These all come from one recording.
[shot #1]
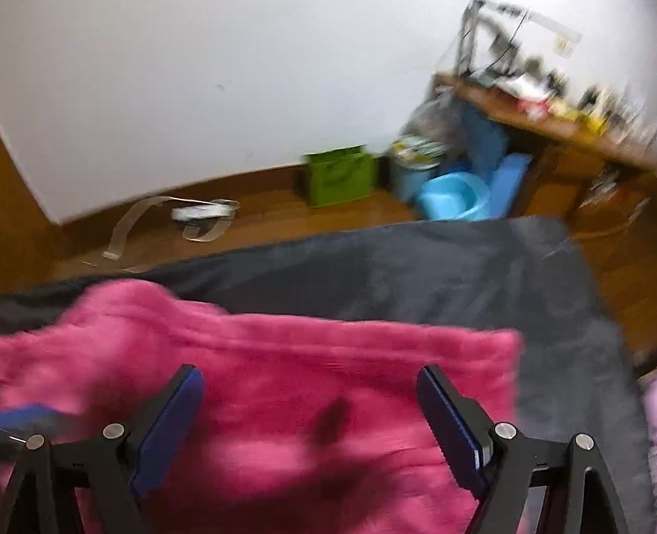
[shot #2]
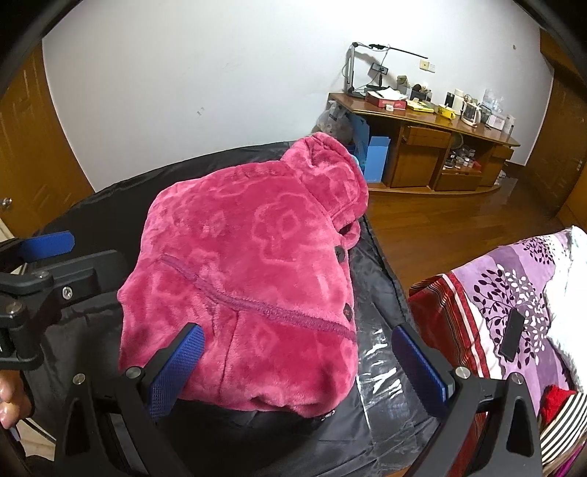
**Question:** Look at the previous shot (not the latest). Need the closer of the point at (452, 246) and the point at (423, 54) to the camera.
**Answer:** the point at (452, 246)

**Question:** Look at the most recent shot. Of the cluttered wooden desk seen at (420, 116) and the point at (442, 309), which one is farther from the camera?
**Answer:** the cluttered wooden desk seen at (420, 116)

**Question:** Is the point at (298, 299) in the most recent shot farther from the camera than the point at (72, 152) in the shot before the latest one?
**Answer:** no

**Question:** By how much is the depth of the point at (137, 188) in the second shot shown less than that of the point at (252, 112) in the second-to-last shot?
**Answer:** 79.3 centimetres

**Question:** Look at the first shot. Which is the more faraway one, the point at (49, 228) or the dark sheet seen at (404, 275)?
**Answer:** the point at (49, 228)

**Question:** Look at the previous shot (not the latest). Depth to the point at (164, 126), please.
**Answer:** about 117.1 centimetres

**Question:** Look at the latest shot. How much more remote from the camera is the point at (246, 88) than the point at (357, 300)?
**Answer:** about 92.6 centimetres

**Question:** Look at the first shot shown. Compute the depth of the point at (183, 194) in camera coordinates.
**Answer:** about 149.0 centimetres

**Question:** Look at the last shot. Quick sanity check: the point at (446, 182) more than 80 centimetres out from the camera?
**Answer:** yes

